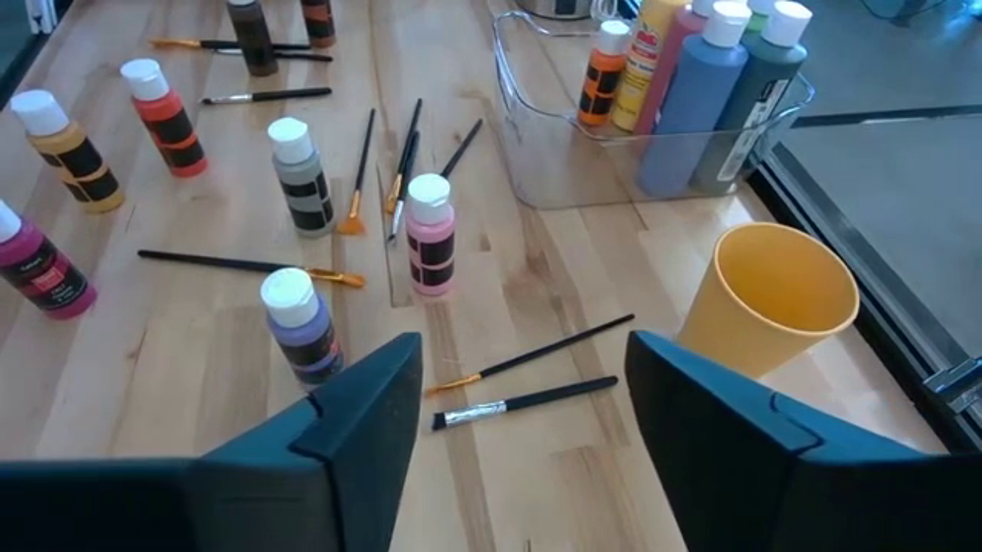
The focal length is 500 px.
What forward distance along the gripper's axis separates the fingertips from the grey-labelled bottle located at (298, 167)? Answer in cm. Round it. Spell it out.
twenty-seven centimetres

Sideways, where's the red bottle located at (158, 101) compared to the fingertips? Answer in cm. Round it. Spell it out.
twenty-eight centimetres to the left

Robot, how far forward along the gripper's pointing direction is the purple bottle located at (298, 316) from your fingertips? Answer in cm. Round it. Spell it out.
fifteen centimetres

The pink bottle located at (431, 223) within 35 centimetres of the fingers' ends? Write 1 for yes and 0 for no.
1

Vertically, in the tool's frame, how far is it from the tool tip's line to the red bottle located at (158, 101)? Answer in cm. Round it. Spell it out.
four centimetres up

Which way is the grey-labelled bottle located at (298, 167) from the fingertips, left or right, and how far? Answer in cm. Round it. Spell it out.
fifteen centimetres to the left

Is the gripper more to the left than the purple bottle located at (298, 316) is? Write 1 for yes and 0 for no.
0

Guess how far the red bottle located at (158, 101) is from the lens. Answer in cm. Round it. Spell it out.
forty centimetres

